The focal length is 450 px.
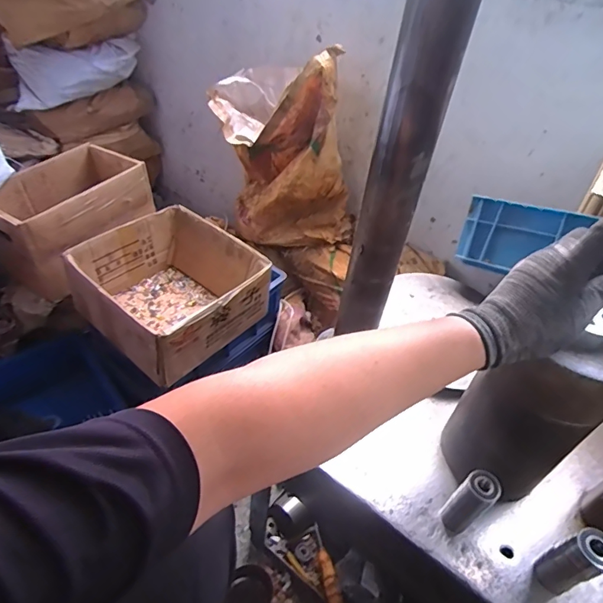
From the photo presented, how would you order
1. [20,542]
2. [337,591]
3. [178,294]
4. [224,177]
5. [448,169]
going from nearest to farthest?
[20,542] → [337,591] → [178,294] → [448,169] → [224,177]

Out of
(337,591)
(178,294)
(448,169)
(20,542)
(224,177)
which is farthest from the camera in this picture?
(224,177)

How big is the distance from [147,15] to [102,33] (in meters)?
0.166

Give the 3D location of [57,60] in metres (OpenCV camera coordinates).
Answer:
(-0.691, -0.682, 1.268)

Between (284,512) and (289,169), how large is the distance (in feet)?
2.623

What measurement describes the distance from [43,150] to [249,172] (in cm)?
65.0

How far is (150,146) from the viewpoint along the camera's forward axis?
5.341 ft

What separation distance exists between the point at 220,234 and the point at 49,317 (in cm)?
43.5

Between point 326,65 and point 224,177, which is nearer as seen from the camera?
point 326,65

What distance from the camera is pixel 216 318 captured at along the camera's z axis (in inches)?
32.39

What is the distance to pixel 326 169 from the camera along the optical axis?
45.23 inches

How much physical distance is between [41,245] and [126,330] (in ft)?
0.980

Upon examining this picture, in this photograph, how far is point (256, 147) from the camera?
1180mm

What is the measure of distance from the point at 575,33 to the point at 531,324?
743 mm

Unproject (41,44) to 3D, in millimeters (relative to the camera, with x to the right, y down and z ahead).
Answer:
(-720, -711, 1239)

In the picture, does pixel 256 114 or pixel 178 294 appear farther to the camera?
pixel 256 114

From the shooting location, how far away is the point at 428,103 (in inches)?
17.32

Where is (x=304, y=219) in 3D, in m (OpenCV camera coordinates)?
(0.009, -0.233, 1.276)

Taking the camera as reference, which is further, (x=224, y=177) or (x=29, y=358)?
(x=224, y=177)

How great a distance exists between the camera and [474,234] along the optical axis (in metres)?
0.814

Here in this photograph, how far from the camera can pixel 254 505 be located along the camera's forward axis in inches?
31.98

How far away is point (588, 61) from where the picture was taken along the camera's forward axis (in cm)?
84.1

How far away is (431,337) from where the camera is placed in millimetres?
372
